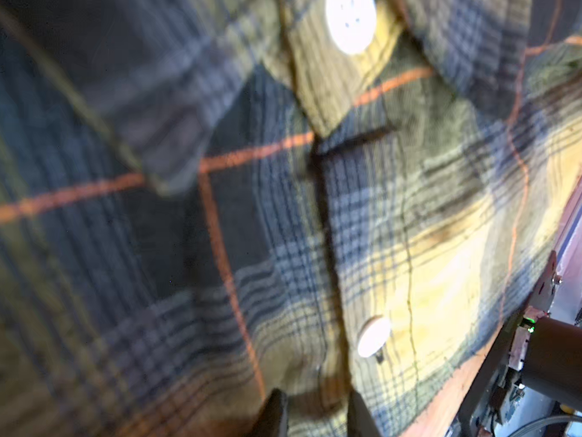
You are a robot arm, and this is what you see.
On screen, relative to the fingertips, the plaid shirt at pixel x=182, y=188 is higher.
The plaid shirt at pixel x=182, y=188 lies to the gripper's left.
